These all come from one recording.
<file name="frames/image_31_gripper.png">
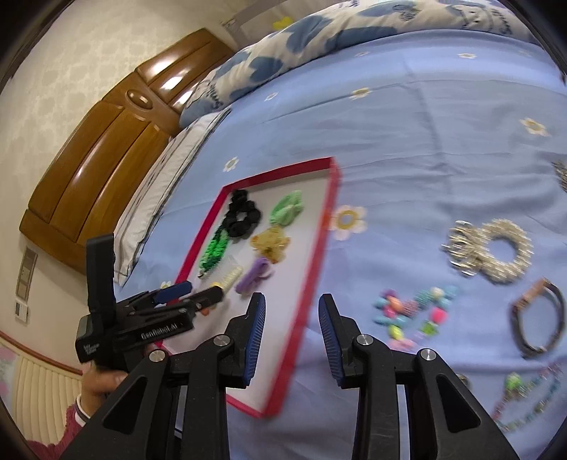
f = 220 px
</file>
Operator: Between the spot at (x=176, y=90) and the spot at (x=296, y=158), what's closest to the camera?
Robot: The spot at (x=296, y=158).
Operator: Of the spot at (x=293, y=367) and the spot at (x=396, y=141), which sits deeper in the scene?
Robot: The spot at (x=396, y=141).
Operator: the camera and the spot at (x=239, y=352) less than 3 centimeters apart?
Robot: No.
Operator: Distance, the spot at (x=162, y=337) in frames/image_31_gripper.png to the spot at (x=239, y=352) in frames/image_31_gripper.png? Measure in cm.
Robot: 12.3 centimeters.
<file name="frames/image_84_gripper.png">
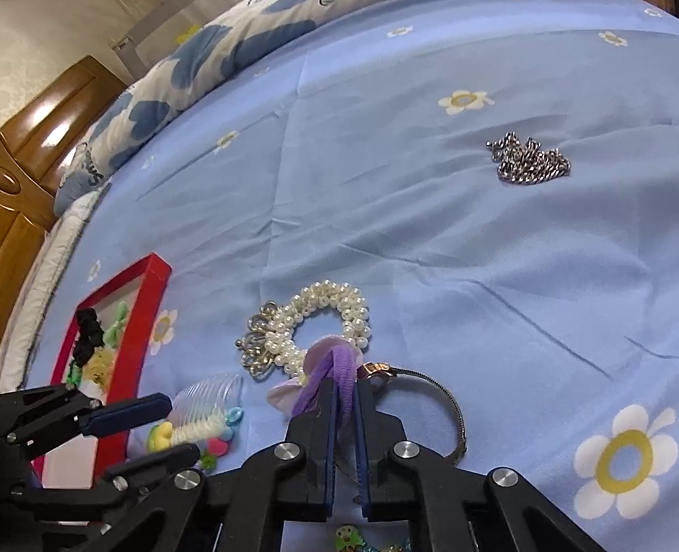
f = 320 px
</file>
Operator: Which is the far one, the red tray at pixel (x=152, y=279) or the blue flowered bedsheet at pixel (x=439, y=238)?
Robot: The red tray.
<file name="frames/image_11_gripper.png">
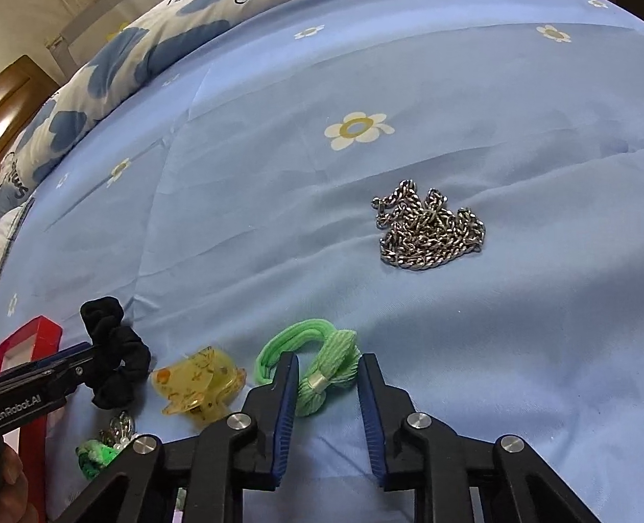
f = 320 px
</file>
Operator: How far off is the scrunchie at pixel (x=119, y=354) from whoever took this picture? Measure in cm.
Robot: 15.4 centimeters.
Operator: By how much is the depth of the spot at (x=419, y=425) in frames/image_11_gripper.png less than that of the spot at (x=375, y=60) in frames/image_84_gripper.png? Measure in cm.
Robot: 30.2 centimeters.
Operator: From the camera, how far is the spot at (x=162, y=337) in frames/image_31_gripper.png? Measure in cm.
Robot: 15.2 centimeters.
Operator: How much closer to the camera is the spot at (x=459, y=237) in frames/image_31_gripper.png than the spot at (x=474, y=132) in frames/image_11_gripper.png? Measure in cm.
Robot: 2.7 centimeters.
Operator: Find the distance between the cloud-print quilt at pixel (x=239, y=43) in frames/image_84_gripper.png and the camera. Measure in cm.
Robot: 62.8 centimeters.
